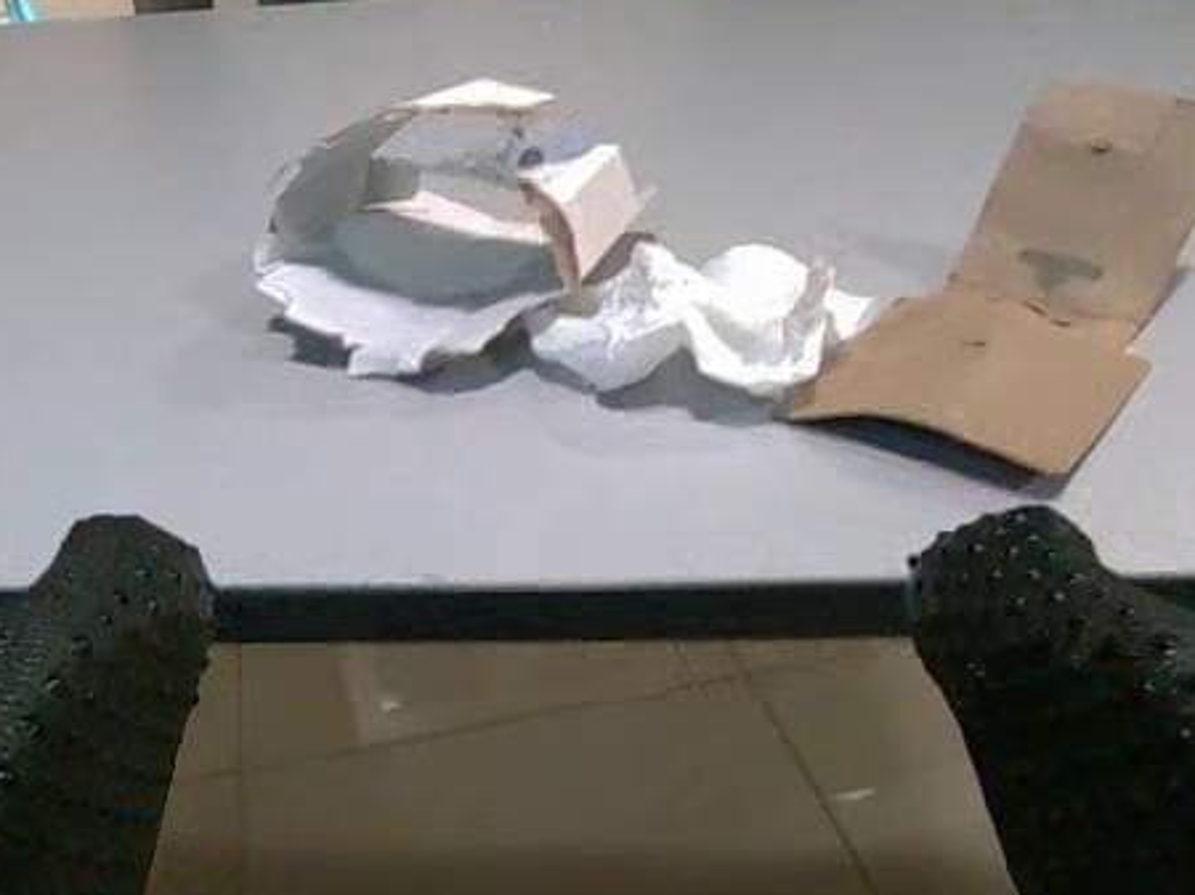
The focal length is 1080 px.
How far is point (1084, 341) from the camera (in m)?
0.279
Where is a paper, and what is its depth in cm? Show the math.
Position in the image: (758, 317)
Opposite edges: (540, 310), (858, 325)
Size in the image = sqrt((858 - 540)^2 + (325 - 310)^2) = 318 px
Actual size: about 8.6 cm
Depth = focal length * actual size / size in the image = 1080 * 8.6 / 318 = 29.2 cm
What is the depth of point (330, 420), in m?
0.275
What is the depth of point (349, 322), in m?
0.303
